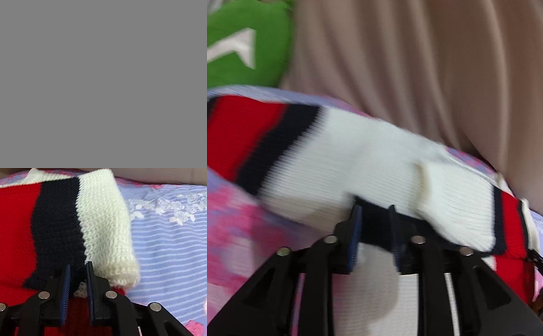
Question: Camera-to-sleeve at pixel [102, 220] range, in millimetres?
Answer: 125

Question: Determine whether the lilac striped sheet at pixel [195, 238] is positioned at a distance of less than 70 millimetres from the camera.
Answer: nope

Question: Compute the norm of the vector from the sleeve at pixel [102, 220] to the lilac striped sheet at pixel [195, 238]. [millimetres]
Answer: 101

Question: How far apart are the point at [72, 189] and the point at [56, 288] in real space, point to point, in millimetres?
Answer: 116

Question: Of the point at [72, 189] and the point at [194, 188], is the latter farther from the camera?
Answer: yep

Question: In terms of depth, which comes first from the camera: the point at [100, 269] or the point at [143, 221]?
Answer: point at [100, 269]

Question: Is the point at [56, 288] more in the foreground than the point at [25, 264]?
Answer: yep

